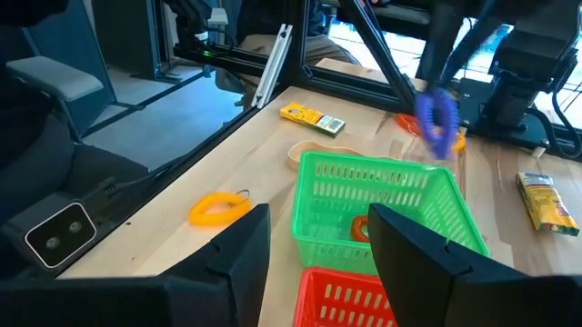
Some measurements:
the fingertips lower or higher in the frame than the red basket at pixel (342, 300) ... Higher.
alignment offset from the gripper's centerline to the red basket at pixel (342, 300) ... 2.1 cm right, then 10.9 cm down.
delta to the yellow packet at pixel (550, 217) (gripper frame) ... 25.5 cm right, then 10.6 cm down, then 17.2 cm forward.
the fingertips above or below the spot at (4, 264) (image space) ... Above.
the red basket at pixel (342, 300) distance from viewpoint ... 20.9 cm.
